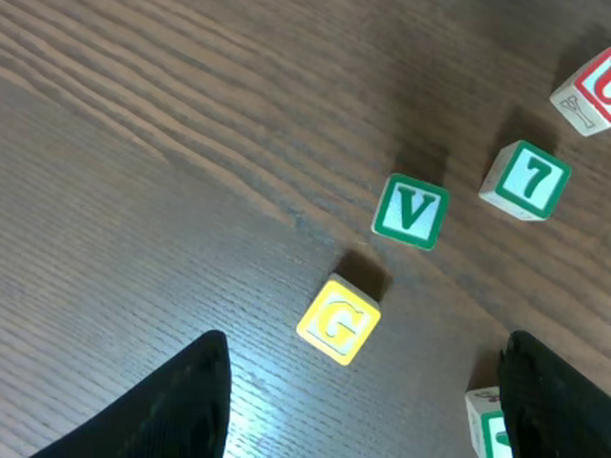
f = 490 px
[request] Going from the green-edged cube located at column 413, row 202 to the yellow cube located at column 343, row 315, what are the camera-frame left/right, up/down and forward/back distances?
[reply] 0.033 m to the left, 0.053 m down, 0.004 m back.
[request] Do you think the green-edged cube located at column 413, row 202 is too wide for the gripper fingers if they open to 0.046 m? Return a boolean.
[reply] False
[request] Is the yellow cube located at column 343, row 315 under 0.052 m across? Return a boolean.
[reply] True
